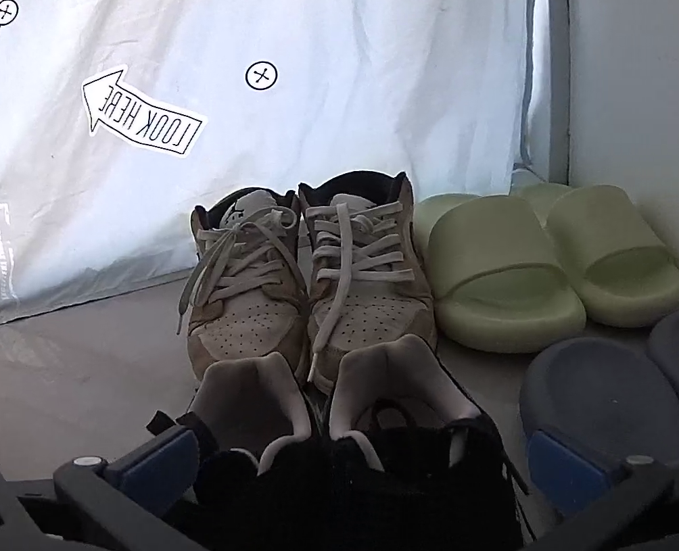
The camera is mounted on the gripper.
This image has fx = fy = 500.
[INFO] distance between pixel (625, 245) and pixel (643, 349) (metres): 0.087
[INFO] distance between pixel (242, 79) and pixel (619, 294) (metres): 0.380
[INFO] distance between pixel (413, 328) and pixel (96, 387) (metres): 0.271
[INFO] distance from camera to pixel (643, 349) (metres): 0.334
[INFO] camera-to-pixel (619, 294) distance (metres): 0.351
[INFO] closer: pixel (242, 79) or pixel (621, 347): pixel (621, 347)
[INFO] pixel (625, 245) depth (from camera) (metres): 0.365
[INFO] pixel (413, 328) camera distance (metres): 0.332
